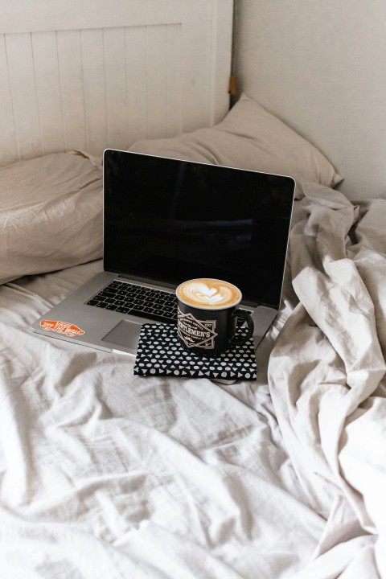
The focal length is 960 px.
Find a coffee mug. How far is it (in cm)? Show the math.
Location: (210, 316)
Edge pixels: (195, 279), (223, 351)
Span in the image = sqrt((223 - 195)^2 + (351 - 279)^2) = 77 px
Real span ≈ 10.9 cm
Distance = focal length * real span / span in the image = 960 * 10.9 / 77 = 135.9 cm
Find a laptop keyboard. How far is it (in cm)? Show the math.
Location: (137, 301)
Edge pixels: (93, 296), (176, 309)
Span in the image = sqrt((176 - 93)^2 + (309 - 296)^2) = 84 px
Real span ≈ 13.3 cm
Distance = focal length * real span / span in the image = 960 * 13.3 / 84 = 152.0 cm
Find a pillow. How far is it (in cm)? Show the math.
Location: (248, 147)
Edge pixels: (133, 144), (330, 163)
Span in the image = sqrt((330 - 133)^2 + (163 - 144)^2) = 198 px
Real span ≈ 38.9 cm
Distance = focal length * real span / span in the image = 960 * 38.9 / 198 = 188.6 cm
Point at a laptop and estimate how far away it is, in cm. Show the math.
Location: (176, 245)
Edge pixels: (31, 325), (294, 185)
Span in the image = sqrt((294 - 31)^2 + (325 - 185)^2) = 298 px
Real span ≈ 47.0 cm
Distance = focal length * real span / span in the image = 960 * 47.0 / 298 = 151.4 cm
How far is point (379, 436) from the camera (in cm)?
116.3
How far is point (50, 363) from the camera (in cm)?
135.7
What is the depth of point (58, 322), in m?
1.460
